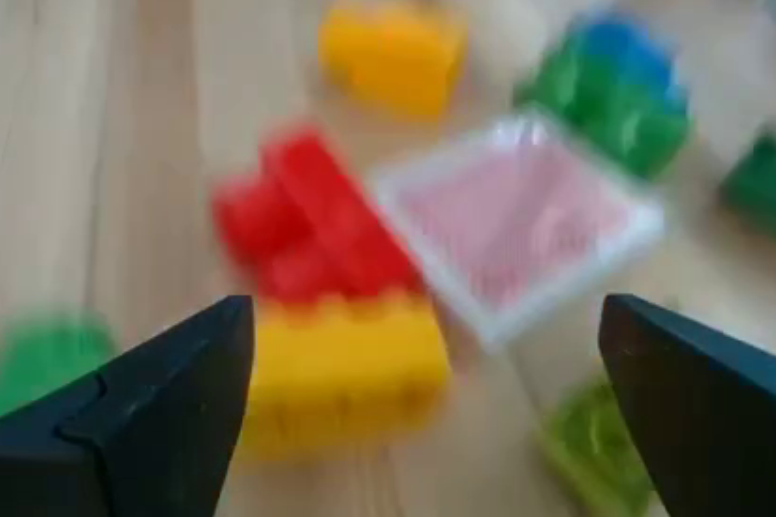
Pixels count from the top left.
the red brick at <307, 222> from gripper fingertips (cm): 6.8
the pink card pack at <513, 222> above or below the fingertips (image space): above
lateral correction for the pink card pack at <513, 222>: right
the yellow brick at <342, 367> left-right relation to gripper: left
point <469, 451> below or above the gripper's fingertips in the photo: below
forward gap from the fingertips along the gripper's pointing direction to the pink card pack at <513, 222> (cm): 8.6
